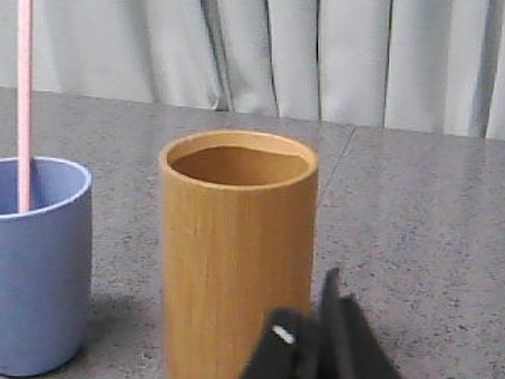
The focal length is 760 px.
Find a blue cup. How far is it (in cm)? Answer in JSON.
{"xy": [14, 265], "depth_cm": 38.2}
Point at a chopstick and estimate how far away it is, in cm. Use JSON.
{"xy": [25, 87], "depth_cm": 43.7}
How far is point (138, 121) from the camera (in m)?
0.81
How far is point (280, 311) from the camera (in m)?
0.11
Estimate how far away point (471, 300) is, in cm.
50.6
